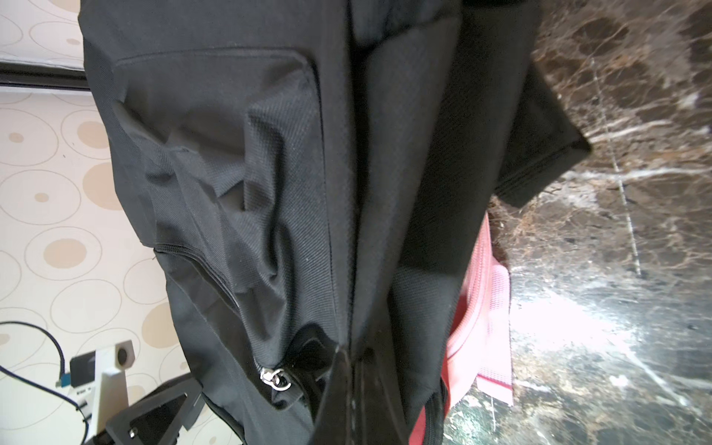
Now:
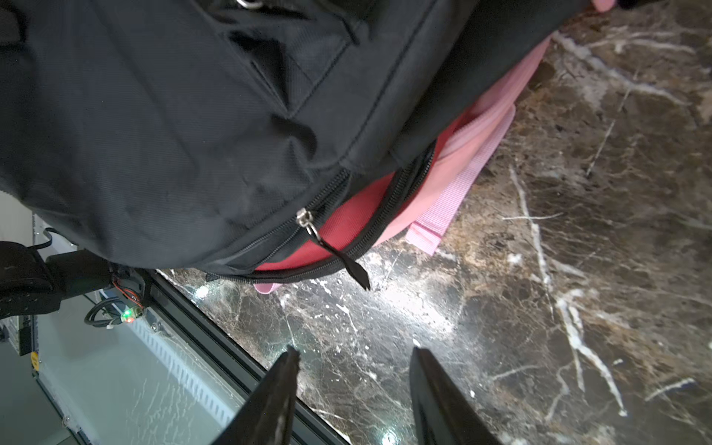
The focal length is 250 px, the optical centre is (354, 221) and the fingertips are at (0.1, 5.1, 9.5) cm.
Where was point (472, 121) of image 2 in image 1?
[464, 314]
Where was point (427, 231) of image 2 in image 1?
[495, 383]
